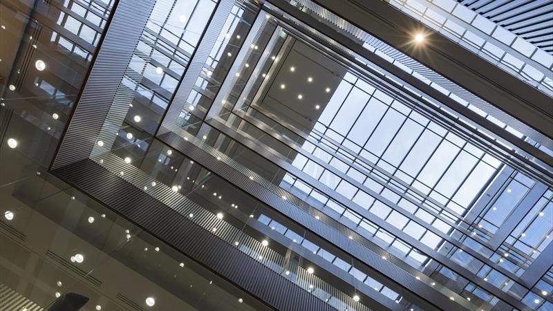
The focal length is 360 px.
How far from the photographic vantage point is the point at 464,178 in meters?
19.0

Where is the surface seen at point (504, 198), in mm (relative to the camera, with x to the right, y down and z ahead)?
(10787, 2007, 16797)

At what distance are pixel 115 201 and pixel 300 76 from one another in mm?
12969

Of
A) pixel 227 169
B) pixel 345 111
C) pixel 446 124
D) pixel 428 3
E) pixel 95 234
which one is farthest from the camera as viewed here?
pixel 345 111

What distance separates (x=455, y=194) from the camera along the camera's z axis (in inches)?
741

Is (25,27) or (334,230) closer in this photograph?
(25,27)

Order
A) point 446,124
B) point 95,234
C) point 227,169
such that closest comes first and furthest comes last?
point 95,234, point 227,169, point 446,124

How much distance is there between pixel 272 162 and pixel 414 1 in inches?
273

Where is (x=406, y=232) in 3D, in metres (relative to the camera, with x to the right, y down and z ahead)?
(4.81, 2.86, 13.21)

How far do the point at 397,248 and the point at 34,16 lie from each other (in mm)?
11223

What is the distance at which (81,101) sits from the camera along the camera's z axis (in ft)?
20.6

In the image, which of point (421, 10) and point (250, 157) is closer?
point (421, 10)

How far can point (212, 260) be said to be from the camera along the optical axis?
6445 mm

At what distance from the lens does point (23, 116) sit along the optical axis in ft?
19.1

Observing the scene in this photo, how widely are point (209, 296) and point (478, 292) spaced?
8.98 metres

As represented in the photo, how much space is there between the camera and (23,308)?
415 cm

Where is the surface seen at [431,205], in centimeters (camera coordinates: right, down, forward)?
(747, 241, 1712)

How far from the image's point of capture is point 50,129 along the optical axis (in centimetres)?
616

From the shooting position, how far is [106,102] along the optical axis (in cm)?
709

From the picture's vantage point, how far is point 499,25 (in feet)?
24.5

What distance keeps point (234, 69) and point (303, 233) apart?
658 cm

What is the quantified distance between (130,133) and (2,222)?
402 cm

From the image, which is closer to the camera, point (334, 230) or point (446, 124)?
point (334, 230)
